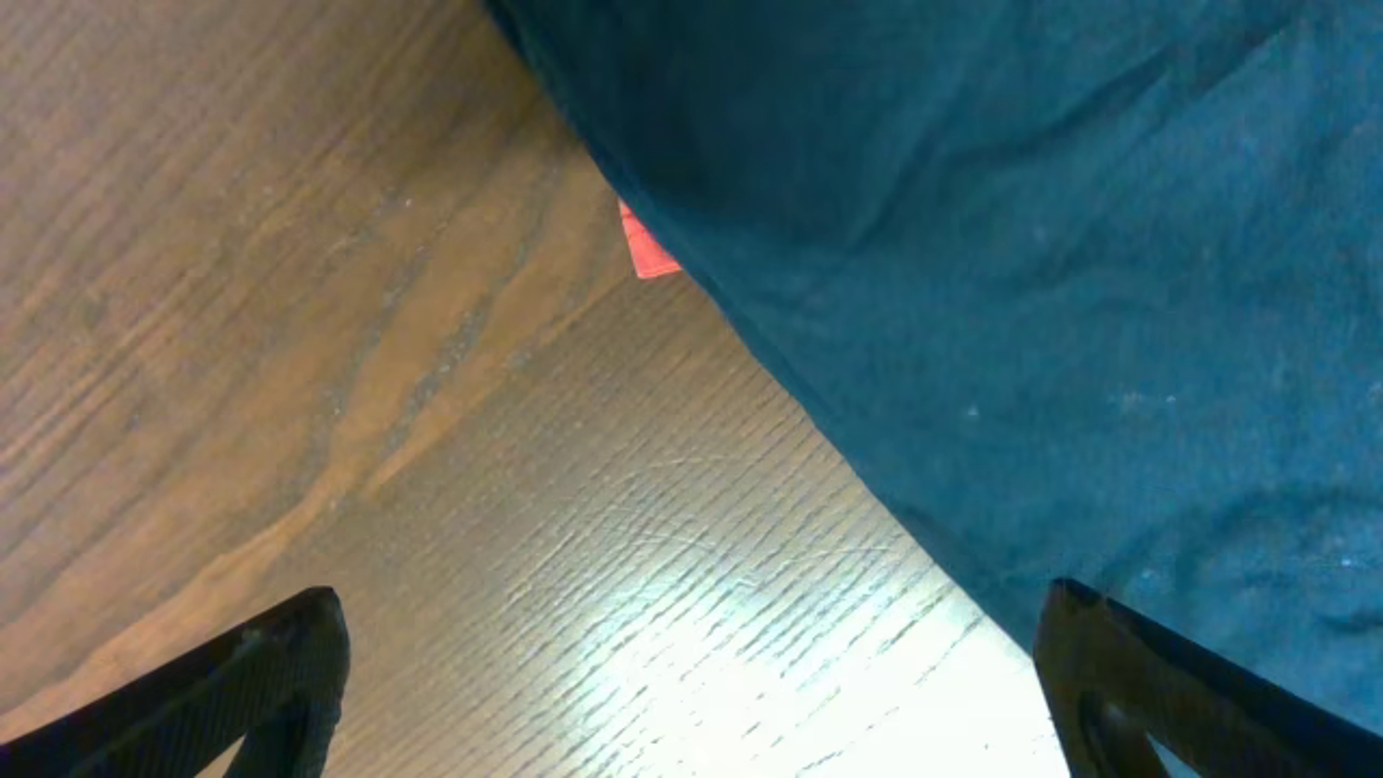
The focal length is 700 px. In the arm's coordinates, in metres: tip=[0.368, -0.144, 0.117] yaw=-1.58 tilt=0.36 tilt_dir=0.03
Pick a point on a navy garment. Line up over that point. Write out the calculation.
Navy garment: at (1038, 262)
Spot straight below the gripper: (693, 469)
Offset right in the image ≈ 0.100 m
Offset up in the image ≈ 0.064 m
Image right, in the arm's axes = (cos(yaw), sin(yaw)) = (cos(-1.58), sin(-1.58)) = (-0.009, -1.000)
Image up, in the arm's axes = (-sin(yaw), cos(yaw)) = (1.000, -0.009)
Move = offset right · image right + offset up · image up = 0.100 · (-0.009, -1.000) + 0.064 · (1.000, -0.009) = (0.063, -0.101) m
Goal = tip + move = (0.368, -0.144) + (0.063, -0.101) = (0.431, -0.245) m
Distance to move = √(0.063² + (-0.101)²) = 0.119 m
Lined up to begin with (within 0.02 m)? 0.119 ≥ 0.02, so no
